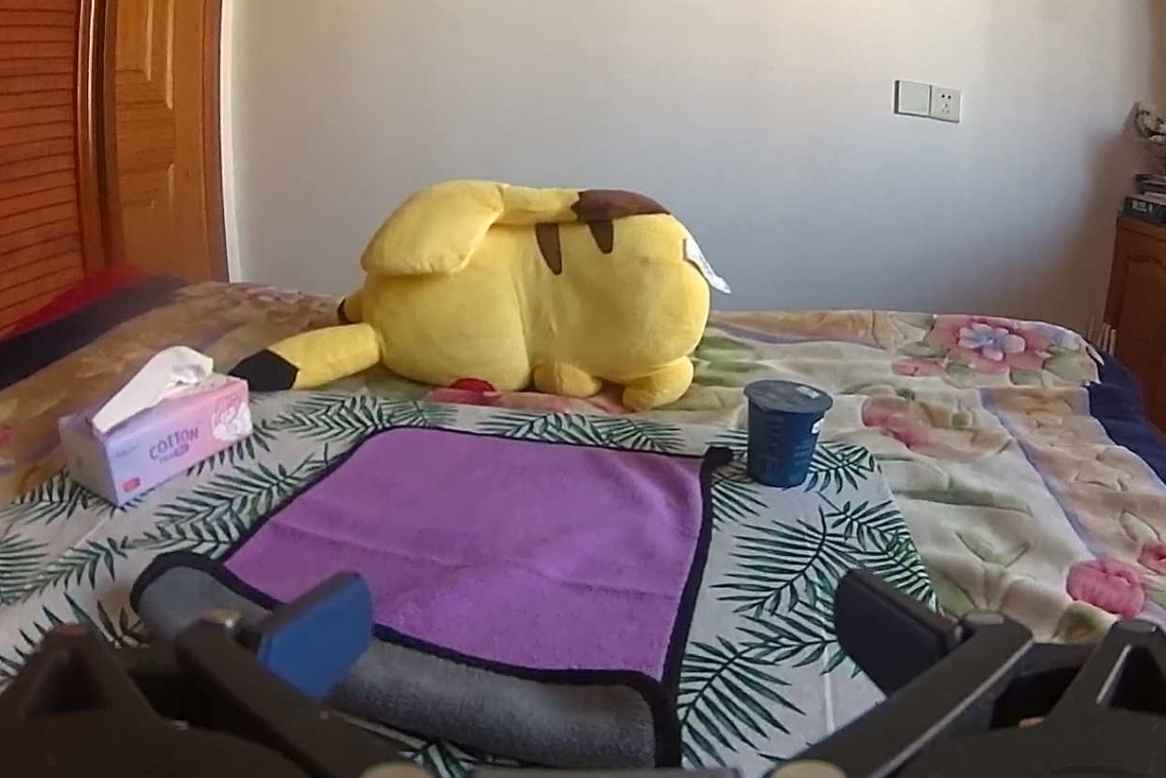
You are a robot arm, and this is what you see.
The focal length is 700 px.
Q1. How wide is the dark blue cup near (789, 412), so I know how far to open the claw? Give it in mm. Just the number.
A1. 51

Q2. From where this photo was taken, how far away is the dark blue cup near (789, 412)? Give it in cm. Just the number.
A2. 49.1

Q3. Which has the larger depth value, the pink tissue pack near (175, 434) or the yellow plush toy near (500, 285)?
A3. yellow plush toy

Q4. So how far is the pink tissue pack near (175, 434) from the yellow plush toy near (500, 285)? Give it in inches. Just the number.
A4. 14.1

